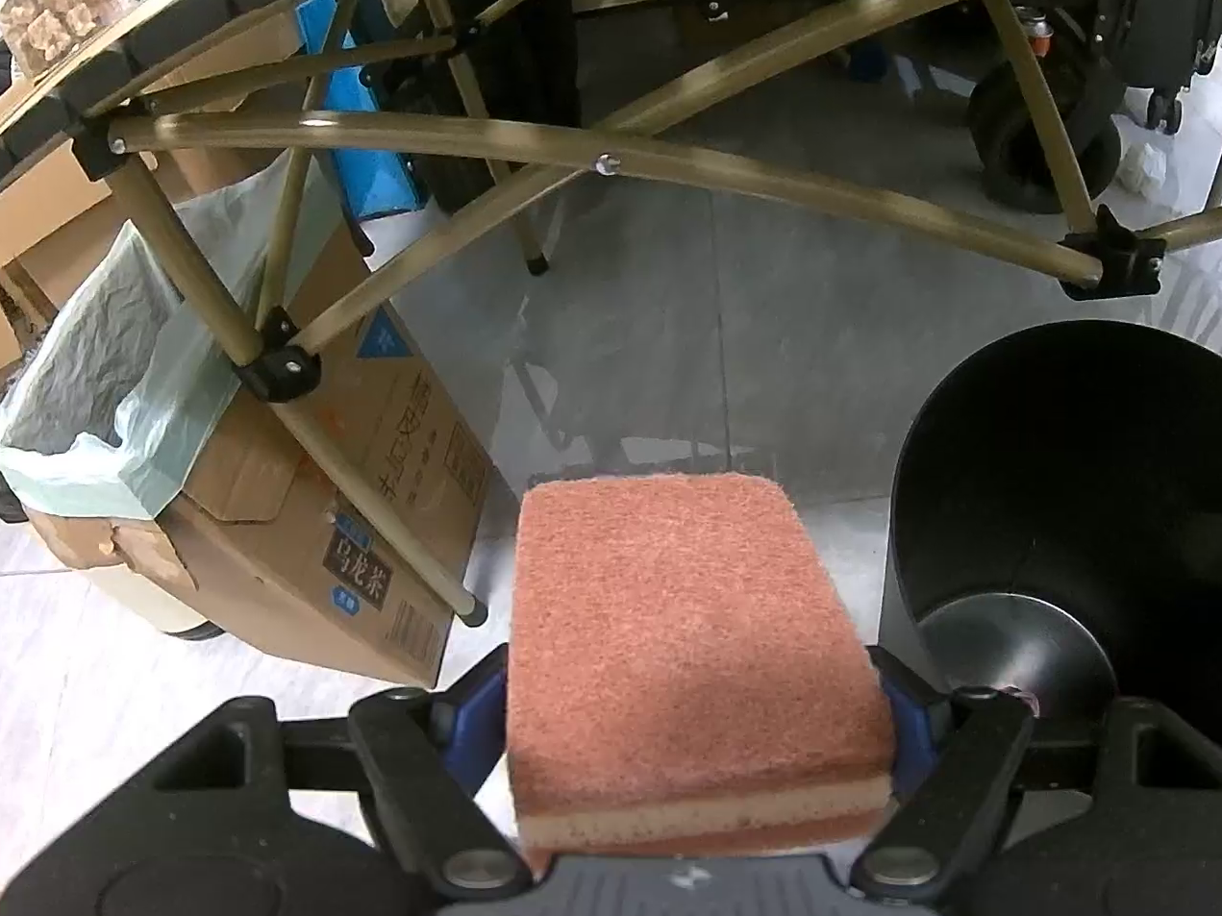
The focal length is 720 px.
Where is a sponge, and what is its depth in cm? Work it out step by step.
Pixel: (696, 700)
Opposite edges: (509, 669), (867, 660)
Span in pixels = √((867 - 509)² + (669 - 660)²) = 358 px
Actual span ≈ 6.4 cm
Depth = focal length · actual span / span in pixels = 720 · 6.4 / 358 = 12.9 cm
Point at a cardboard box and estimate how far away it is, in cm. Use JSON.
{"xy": [258, 543], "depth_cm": 34.5}
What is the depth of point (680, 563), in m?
0.150
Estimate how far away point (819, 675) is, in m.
0.122
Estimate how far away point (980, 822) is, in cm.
6.6
